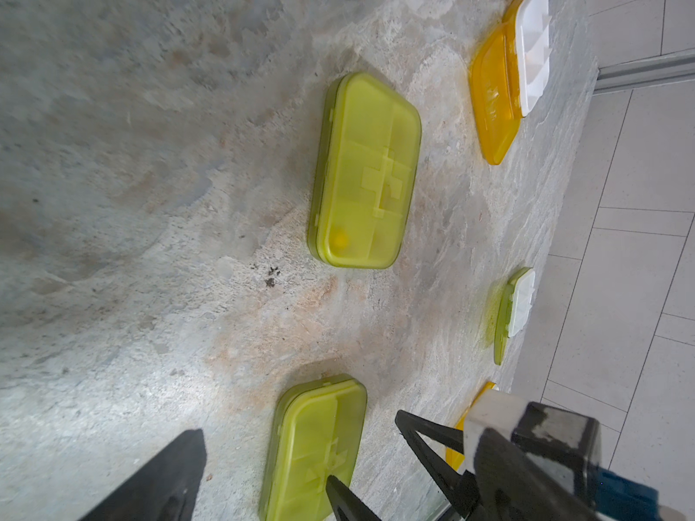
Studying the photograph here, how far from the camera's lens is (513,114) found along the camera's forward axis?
0.291m

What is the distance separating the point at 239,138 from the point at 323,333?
0.385ft

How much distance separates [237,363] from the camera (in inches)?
5.90

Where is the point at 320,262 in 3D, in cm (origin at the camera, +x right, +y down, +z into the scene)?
(-1.7, 0.2, 17.6)

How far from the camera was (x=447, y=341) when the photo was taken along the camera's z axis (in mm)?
324

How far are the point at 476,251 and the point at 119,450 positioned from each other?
12.95 inches

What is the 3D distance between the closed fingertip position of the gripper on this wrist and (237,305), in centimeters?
8.1

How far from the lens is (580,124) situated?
0.506 m

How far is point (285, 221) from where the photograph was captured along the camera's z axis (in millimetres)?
154

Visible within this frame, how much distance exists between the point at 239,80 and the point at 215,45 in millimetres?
13

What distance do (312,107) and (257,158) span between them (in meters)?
0.041

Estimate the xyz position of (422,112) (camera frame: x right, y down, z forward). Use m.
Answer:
(0.054, -0.099, 0.215)

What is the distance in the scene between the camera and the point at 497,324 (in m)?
0.416

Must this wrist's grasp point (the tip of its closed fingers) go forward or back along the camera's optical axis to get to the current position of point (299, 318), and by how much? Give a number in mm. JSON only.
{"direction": "forward", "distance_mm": 80}

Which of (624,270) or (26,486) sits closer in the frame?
(26,486)

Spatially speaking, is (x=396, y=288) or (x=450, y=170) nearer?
(x=396, y=288)

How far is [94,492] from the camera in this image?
11.5 cm

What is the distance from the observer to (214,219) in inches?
5.09

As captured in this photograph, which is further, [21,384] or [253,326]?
[253,326]

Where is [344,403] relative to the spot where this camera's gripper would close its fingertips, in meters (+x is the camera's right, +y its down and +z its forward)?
(0.000, 0.040, 0.109)

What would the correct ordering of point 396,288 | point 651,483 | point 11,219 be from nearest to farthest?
point 11,219, point 396,288, point 651,483

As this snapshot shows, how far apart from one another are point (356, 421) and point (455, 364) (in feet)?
0.610

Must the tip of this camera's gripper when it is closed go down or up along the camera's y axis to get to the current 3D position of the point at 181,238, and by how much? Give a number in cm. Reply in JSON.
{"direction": "up", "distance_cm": 6.3}

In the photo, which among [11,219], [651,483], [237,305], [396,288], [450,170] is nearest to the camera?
[11,219]

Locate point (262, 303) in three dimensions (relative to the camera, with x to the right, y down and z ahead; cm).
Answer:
(-4.6, 2.2, 15.3)

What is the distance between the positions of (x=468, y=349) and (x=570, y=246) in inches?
14.19

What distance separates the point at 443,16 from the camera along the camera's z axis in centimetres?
21.0
